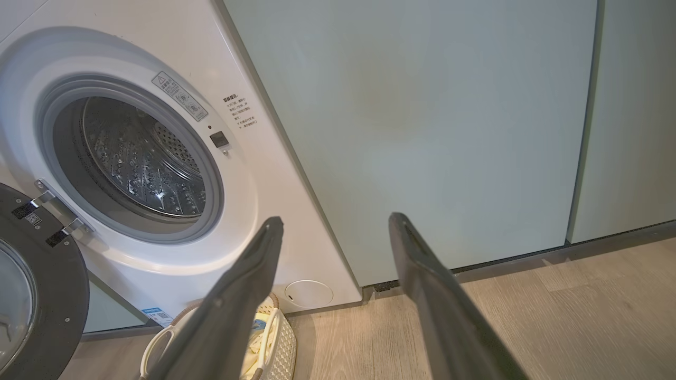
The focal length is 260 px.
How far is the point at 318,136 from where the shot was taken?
377mm

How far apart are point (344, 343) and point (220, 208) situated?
15.23 inches

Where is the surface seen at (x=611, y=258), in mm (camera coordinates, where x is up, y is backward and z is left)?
(-148, -514, -575)

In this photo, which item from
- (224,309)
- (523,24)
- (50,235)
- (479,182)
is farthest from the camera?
(50,235)

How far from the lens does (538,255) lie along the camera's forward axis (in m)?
0.568

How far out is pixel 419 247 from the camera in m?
0.087

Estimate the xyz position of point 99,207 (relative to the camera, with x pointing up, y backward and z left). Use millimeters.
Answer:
(-38, -502, 477)

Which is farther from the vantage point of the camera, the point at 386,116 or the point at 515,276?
the point at 515,276

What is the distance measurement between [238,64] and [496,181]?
0.419m

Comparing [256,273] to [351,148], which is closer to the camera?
[256,273]

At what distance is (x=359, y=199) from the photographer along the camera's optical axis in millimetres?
436

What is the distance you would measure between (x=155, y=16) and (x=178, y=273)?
50.0 cm

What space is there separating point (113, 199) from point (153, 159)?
0.483 ft

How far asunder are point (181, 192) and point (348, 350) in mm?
473

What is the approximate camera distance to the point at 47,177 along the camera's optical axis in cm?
45.8

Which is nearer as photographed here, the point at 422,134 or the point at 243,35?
the point at 243,35

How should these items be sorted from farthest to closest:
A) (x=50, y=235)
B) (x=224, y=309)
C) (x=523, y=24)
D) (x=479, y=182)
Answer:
1. (x=50, y=235)
2. (x=479, y=182)
3. (x=523, y=24)
4. (x=224, y=309)

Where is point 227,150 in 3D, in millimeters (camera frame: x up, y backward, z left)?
(60, -411, 175)

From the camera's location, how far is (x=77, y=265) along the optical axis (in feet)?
1.624

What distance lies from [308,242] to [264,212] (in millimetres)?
102

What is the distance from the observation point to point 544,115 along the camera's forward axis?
0.357m

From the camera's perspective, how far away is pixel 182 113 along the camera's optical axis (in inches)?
14.94

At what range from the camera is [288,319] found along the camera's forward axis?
25.62 inches
